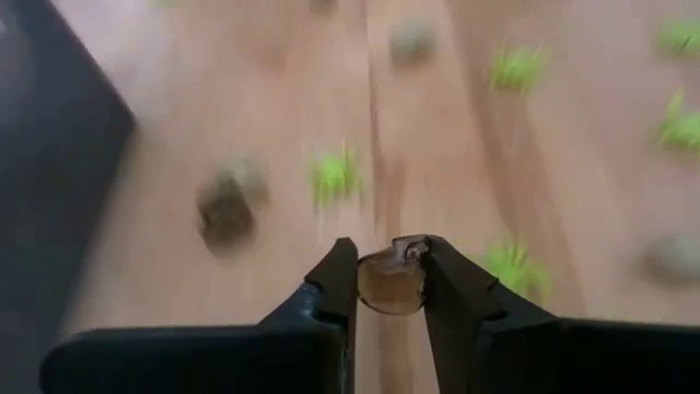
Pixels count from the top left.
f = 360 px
the green spider located at x=334, y=170 width estimate: 2 centimeters
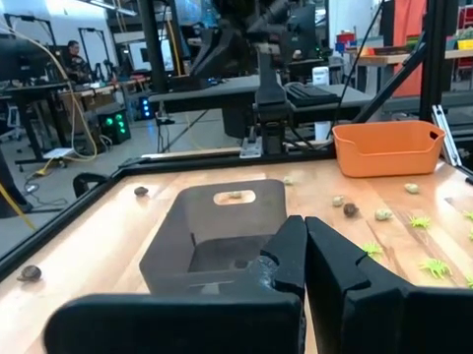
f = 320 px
the orange tray located at x=371, y=158 width estimate: 20 centimeters
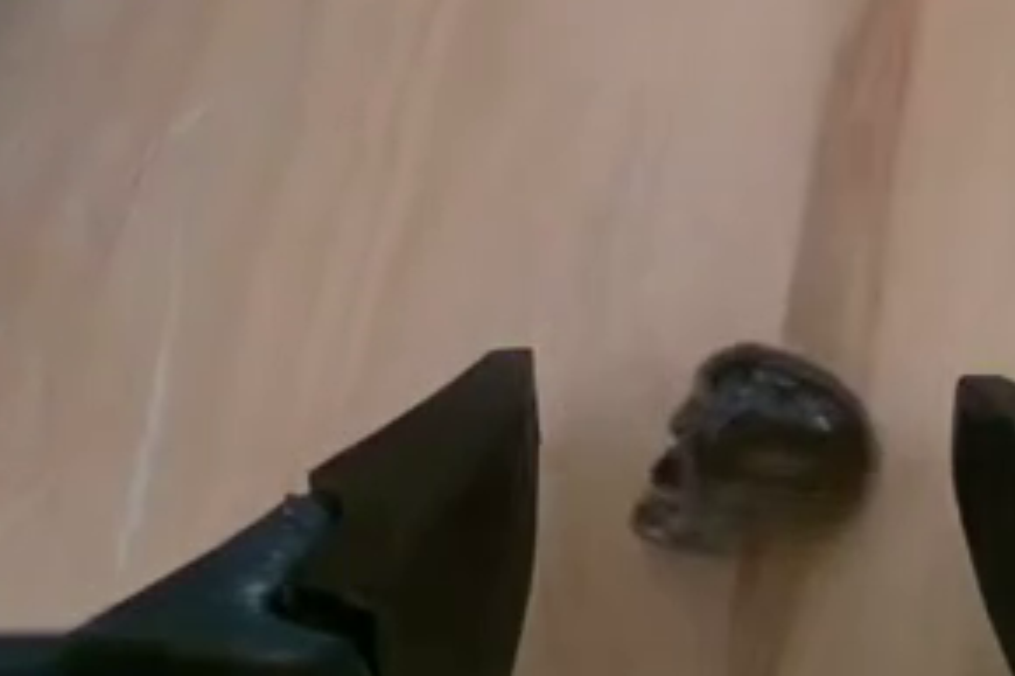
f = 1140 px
the dark brown trinket located at x=768, y=464 width estimate: 2 centimeters
